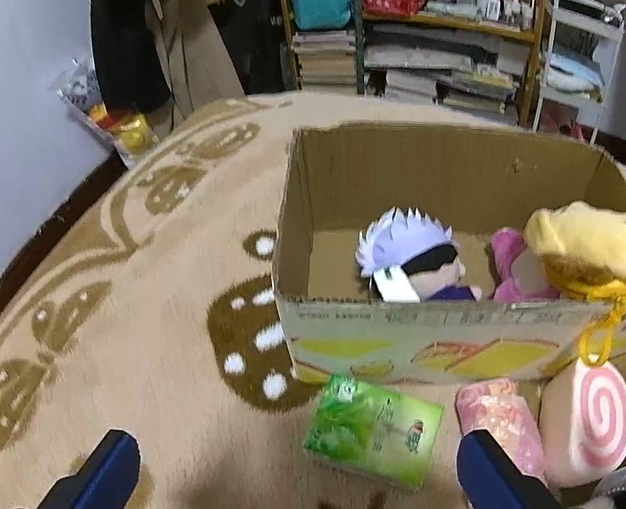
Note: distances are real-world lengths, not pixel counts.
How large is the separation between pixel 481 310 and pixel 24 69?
1.24 m

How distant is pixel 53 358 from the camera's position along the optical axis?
315 mm

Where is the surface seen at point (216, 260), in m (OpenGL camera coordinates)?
(-0.085, -0.004, -0.352)

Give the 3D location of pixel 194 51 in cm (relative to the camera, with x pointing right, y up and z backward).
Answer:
(-32.5, 59.4, -103.0)

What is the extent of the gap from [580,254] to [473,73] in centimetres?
101.2

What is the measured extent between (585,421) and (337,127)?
25.2cm

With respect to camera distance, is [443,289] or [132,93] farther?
[132,93]

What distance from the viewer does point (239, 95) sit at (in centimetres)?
114.1

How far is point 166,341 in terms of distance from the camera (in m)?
0.30

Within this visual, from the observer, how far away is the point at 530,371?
243 mm

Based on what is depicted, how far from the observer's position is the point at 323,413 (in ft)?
0.76

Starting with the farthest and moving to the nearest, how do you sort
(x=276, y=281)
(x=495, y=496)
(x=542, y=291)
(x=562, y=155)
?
(x=562, y=155) → (x=542, y=291) → (x=276, y=281) → (x=495, y=496)

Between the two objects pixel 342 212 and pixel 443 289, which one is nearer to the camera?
pixel 443 289

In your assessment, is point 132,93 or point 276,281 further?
point 132,93

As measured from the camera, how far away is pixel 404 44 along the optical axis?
1.05m

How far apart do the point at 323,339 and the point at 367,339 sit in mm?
24

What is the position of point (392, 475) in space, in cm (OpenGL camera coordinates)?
(4.7, -12.4, -20.3)

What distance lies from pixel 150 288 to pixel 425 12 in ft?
3.34

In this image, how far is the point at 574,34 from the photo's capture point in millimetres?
921

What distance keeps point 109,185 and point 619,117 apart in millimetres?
1812

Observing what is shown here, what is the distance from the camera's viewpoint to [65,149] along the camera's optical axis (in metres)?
1.07

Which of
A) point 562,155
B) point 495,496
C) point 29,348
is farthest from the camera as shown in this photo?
point 29,348

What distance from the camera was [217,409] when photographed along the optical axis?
0.27 meters
